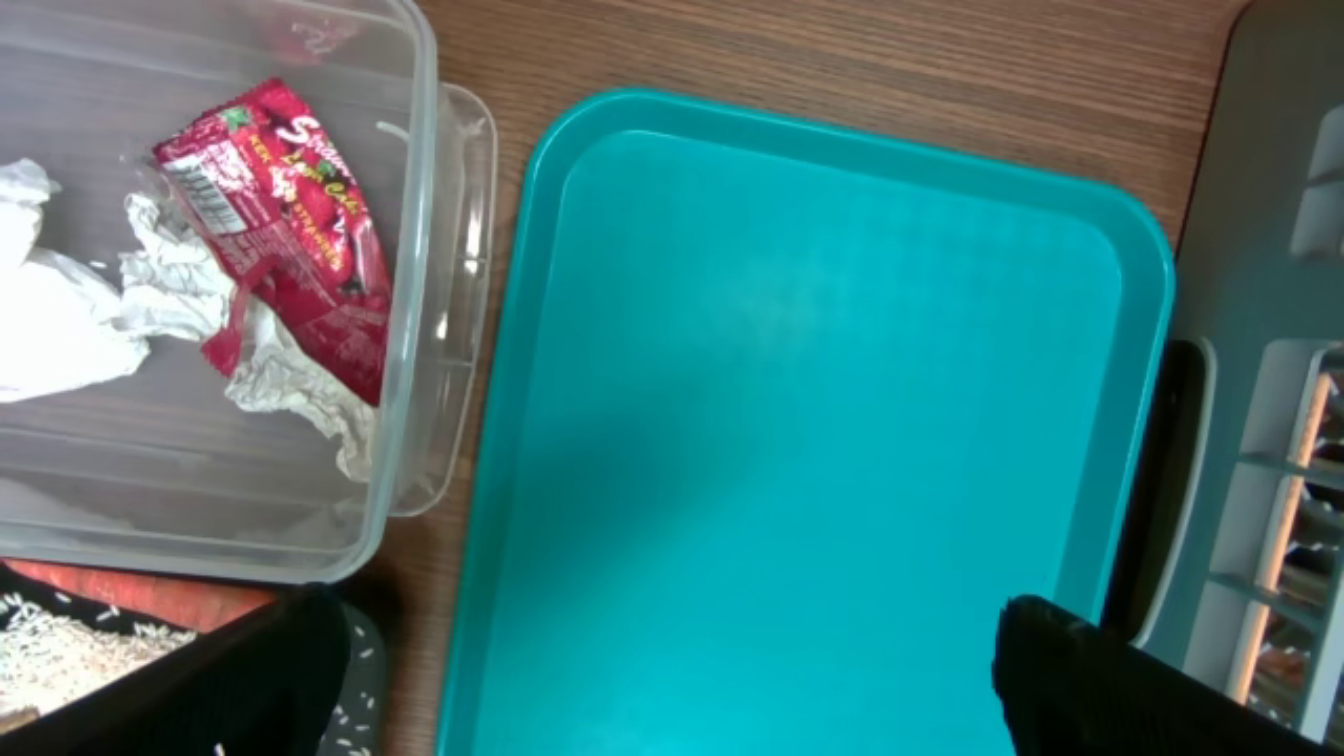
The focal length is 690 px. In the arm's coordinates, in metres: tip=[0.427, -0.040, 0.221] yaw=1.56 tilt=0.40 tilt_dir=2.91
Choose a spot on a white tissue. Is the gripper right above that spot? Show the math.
White tissue: at (68, 349)
Spot straight below the gripper: (626, 421)
Gap right in the image ≈ -0.230 m
Gap up in the image ≈ 0.032 m
Image right, in the arm's axes = (cos(yaw), sin(yaw)) = (cos(1.56), sin(1.56)) = (0.011, 1.000)
Image up, in the arm's axes = (-sin(yaw), cos(yaw)) = (-1.000, 0.011)
Move = gap right * image right + gap up * image up = -0.230 * (0.011, 1.000) + 0.032 * (-1.000, 0.011) = (-0.035, -0.230) m
Goal = tip + move = (0.427, -0.040) + (-0.035, -0.230) = (0.392, -0.270) m
Distance to move = sqrt((-0.035)^2 + (-0.230)^2) = 0.233 m
Lined up (within 0.02 m)? 0.233 >= 0.02, so no
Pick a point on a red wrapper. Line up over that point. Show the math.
Red wrapper: at (255, 169)
Spot straight below the gripper: (626, 421)
Gap right in the image ≈ -0.150 m
Gap up in the image ≈ 0.104 m
Image right, in the arm's axes = (cos(yaw), sin(yaw)) = (cos(1.56), sin(1.56)) = (0.011, 1.000)
Image up, in the arm's axes = (-sin(yaw), cos(yaw)) = (-1.000, 0.011)
Move = gap right * image right + gap up * image up = -0.150 * (0.011, 1.000) + 0.104 * (-1.000, 0.011) = (-0.106, -0.149) m
Goal = tip + move = (0.427, -0.040) + (-0.106, -0.149) = (0.321, -0.189) m
Distance to move = sqrt((-0.106)^2 + (-0.149)^2) = 0.183 m
Lined up before the move (within 0.02 m)? 0.183 >= 0.02, so no
